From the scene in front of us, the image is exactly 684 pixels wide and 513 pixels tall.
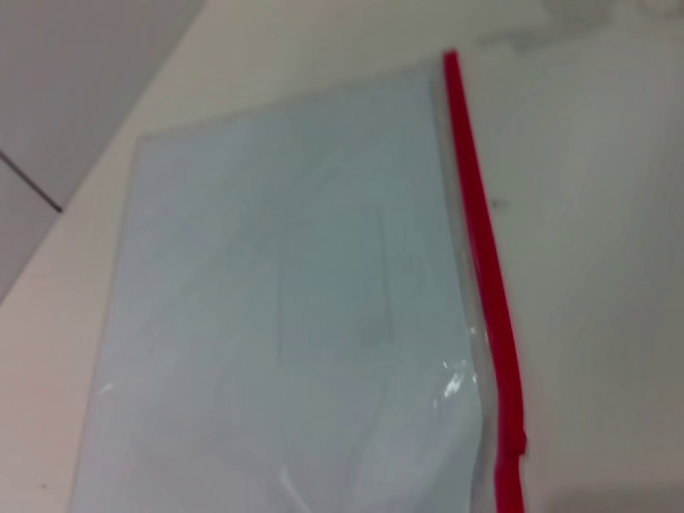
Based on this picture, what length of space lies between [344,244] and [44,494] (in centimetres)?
21.7

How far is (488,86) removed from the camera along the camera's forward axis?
42.4 cm

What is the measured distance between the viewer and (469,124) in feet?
1.345

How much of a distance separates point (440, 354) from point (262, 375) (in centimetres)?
9.8

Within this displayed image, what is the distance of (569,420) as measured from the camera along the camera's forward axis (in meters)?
0.293

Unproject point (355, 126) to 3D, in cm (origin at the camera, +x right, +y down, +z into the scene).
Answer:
(1.4, -9.0, 44.2)

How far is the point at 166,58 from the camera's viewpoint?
56.1 centimetres

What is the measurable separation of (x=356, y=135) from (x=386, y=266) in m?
0.111

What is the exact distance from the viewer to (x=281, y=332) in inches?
14.48

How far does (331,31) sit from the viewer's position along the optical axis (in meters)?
0.511

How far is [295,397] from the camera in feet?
1.122

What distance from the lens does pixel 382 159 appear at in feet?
1.371

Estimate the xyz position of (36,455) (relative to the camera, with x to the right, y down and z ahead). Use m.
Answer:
(-0.170, 0.113, 0.376)

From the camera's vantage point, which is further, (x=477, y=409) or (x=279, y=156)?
(x=279, y=156)

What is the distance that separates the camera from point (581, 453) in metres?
0.283

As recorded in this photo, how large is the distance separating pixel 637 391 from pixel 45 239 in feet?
1.323

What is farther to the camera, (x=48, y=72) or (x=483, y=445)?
(x=48, y=72)

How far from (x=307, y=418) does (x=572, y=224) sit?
0.566ft

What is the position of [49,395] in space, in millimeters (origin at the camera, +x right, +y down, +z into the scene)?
(-173, 83, 398)

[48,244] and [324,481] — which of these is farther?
[48,244]

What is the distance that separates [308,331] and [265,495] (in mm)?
88
